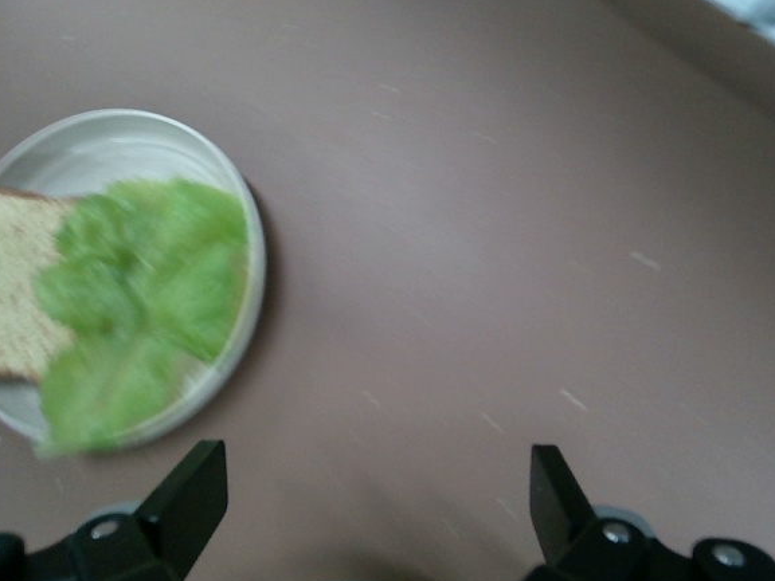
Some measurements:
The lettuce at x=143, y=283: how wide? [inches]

approx. 4.2 in

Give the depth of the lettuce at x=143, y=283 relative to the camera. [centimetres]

approx. 29.8 cm

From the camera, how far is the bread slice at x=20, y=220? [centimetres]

approx. 30.5 cm

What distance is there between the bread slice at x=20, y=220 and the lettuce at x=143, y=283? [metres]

approx. 0.085 m

